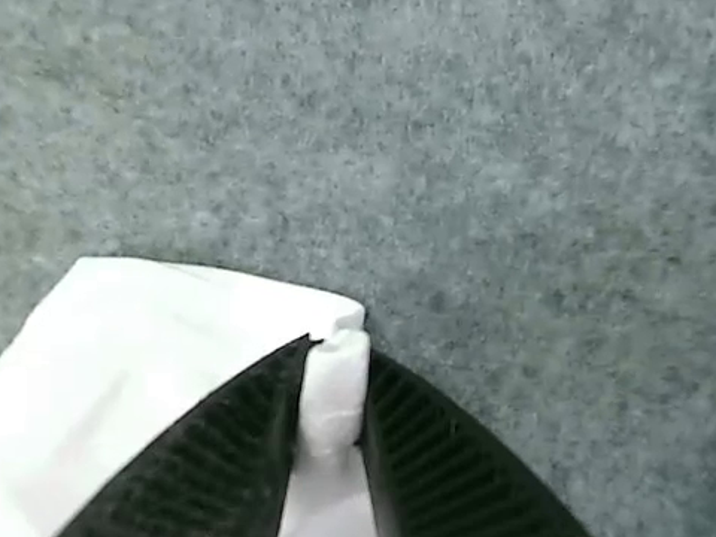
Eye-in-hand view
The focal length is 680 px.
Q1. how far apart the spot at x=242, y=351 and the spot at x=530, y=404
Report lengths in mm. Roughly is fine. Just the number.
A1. 63

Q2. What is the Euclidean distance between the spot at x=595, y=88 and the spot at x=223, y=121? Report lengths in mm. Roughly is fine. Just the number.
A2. 80

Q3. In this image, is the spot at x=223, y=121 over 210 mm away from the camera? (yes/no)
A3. No.

